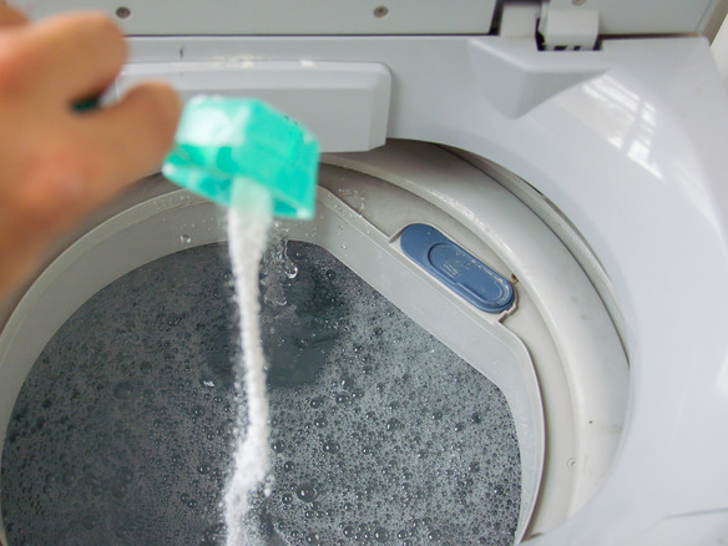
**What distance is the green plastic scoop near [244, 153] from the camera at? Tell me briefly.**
Close to 49.2 centimetres.

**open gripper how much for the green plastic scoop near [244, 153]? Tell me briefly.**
About 4.4 centimetres, judging by the image.

